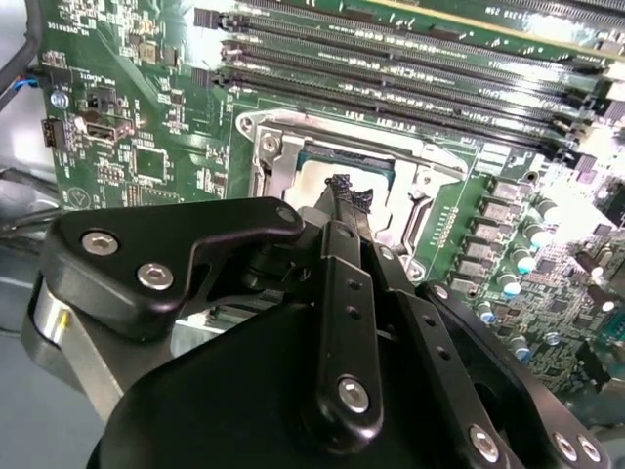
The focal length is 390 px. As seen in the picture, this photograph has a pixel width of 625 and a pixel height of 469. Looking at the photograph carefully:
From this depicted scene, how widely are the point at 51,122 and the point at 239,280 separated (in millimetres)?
138

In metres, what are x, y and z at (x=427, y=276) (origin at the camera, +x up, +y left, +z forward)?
(-0.022, -0.059, 0.197)

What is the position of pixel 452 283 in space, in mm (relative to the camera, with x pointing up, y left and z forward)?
(-25, -69, 190)

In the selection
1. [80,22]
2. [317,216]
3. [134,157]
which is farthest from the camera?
[134,157]

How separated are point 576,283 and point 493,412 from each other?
131 millimetres

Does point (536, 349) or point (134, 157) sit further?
point (536, 349)

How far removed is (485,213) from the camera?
0.170 metres

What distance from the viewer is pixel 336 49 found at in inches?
5.86

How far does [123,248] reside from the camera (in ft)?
0.242

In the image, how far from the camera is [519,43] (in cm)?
14.0

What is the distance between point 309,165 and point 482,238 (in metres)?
0.088

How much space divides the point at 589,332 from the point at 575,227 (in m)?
0.067

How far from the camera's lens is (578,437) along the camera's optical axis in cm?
8.0

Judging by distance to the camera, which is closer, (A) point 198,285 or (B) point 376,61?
(A) point 198,285

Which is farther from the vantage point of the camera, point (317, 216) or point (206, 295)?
point (317, 216)

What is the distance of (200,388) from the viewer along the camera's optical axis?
0.198 feet

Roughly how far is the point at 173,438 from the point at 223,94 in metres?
0.145

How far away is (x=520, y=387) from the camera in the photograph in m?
0.089

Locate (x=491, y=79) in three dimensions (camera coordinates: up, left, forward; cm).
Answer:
(5.9, -6.9, 14.8)

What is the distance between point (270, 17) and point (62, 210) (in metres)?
0.151

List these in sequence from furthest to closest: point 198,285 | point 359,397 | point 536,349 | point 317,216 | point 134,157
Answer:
1. point 536,349
2. point 134,157
3. point 317,216
4. point 198,285
5. point 359,397

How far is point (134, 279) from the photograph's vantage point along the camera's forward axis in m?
0.069

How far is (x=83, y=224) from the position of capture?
7.4 cm
